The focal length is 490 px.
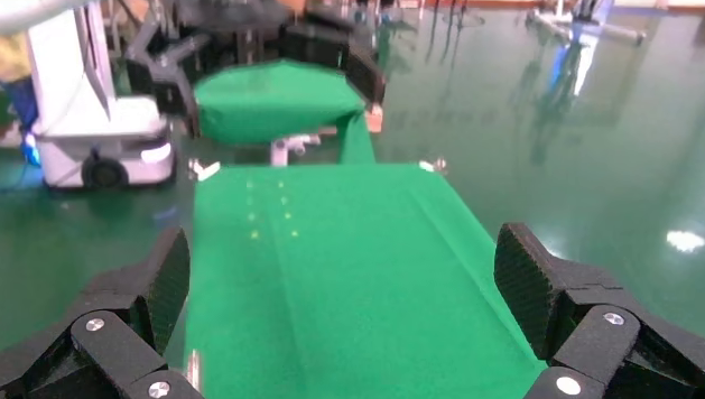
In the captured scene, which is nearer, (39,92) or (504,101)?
(39,92)

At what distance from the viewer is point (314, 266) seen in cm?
83.0

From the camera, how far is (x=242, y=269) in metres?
0.81

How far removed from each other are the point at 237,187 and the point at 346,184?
0.774 ft

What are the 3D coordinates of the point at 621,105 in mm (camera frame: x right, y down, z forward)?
(1561, -545, 2987)

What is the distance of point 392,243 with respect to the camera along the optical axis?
35.31 inches

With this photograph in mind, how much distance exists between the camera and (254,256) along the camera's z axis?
83.8cm

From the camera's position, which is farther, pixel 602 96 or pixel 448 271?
pixel 602 96

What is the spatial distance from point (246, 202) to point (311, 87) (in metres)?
0.68

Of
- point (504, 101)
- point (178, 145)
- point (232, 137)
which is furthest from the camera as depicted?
point (504, 101)

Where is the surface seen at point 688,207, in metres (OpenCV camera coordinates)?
(1.357, 0.035, 2.084)

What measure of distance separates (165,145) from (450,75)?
206.6cm

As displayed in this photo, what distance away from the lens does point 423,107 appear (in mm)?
2855

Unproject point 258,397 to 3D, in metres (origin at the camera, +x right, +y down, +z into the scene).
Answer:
(-0.120, 0.250, 0.603)

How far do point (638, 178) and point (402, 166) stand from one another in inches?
63.02

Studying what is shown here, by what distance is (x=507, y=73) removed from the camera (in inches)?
133.93

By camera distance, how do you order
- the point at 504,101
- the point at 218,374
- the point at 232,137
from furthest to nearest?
the point at 504,101
the point at 232,137
the point at 218,374

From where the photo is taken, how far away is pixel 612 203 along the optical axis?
6.846 feet

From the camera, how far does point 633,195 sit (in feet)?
7.02

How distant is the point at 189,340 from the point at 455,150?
6.343ft

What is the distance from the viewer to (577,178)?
223.9 centimetres

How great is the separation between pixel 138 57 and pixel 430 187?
2.827ft

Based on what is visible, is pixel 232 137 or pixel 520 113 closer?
pixel 232 137
